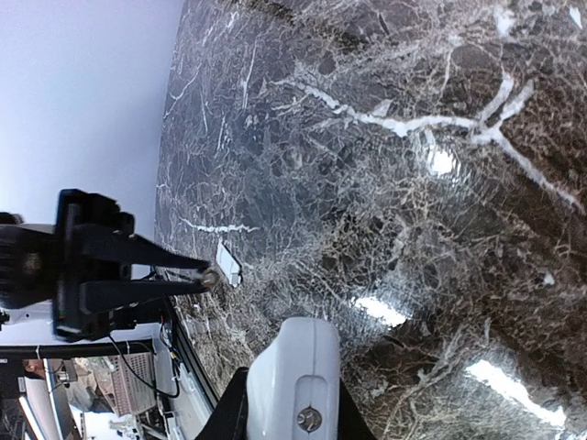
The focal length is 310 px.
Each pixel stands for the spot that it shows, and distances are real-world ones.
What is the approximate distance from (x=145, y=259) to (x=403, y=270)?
0.143 metres

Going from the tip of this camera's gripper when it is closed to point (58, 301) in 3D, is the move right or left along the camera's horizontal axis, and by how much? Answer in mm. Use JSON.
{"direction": "left", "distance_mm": 142}

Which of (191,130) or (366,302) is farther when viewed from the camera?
(191,130)

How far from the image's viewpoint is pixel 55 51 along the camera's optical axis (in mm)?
535

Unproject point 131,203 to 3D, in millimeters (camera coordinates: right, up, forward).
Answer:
(-383, 42, 721)

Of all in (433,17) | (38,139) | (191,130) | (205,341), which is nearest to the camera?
(433,17)

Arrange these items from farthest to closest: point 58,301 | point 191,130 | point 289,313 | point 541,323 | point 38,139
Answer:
point 38,139
point 191,130
point 289,313
point 58,301
point 541,323

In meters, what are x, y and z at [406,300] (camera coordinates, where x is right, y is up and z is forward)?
(0.056, -0.037, 0.135)

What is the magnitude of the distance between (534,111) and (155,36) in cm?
81.3

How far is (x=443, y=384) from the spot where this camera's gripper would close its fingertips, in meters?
0.076

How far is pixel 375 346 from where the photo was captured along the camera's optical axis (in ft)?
0.493

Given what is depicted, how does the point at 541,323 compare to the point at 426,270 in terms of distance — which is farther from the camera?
the point at 426,270

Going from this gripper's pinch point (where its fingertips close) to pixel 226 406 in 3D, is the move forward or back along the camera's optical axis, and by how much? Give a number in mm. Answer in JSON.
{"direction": "back", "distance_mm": 21}

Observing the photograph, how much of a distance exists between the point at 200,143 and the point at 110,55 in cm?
47.2

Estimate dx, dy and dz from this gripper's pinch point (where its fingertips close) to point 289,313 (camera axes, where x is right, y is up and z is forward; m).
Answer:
(0.003, -0.014, 0.125)

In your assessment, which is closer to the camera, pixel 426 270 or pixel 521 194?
pixel 521 194

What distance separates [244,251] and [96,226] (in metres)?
0.140

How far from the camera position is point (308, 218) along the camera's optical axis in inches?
7.90

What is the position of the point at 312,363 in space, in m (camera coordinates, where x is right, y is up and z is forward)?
(0.006, -0.031, 0.062)

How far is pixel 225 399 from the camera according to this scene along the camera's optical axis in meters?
0.076

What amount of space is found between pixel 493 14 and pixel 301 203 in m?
0.157

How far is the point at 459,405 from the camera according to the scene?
0.105 meters

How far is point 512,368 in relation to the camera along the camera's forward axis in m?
0.088

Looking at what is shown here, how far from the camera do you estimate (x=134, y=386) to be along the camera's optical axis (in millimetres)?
864

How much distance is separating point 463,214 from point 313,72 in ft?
0.451

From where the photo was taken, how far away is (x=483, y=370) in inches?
3.89

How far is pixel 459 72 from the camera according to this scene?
0.108m
